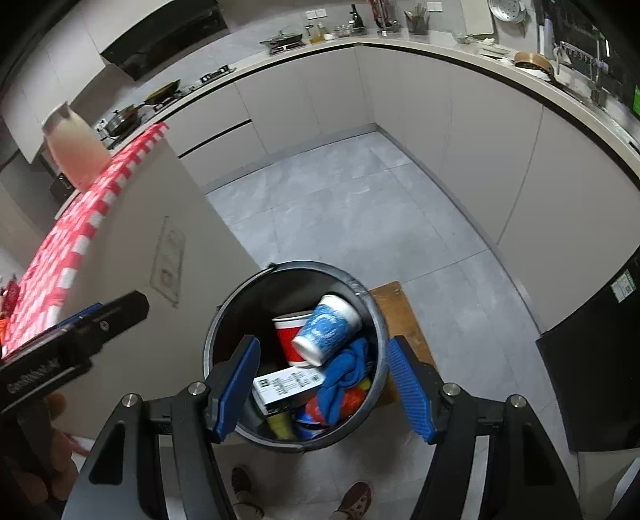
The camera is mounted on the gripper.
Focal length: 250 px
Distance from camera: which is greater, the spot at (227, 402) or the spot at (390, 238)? spot at (390, 238)
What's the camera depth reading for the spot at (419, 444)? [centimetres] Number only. 66.5
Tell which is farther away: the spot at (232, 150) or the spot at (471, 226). spot at (232, 150)
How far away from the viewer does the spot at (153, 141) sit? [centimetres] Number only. 43.0
